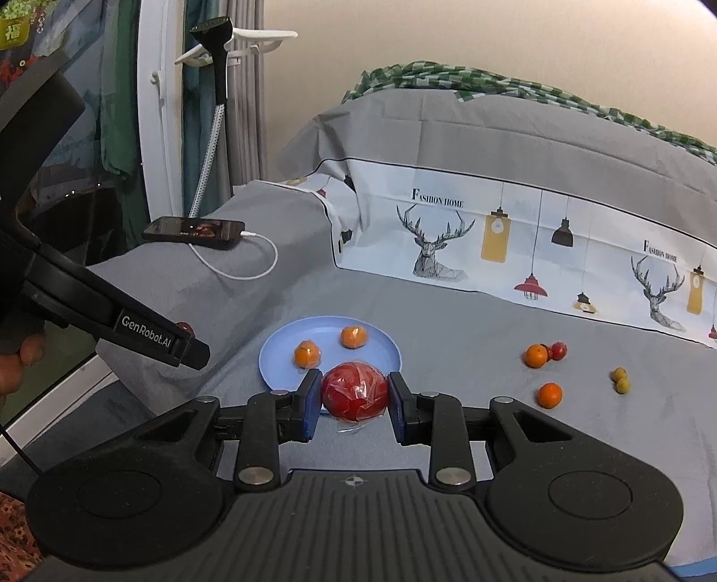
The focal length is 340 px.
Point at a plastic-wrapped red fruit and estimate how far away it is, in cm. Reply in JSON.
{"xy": [354, 391], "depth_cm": 12.6}
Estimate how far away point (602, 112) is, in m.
0.623
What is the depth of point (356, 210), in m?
0.808
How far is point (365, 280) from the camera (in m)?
0.726
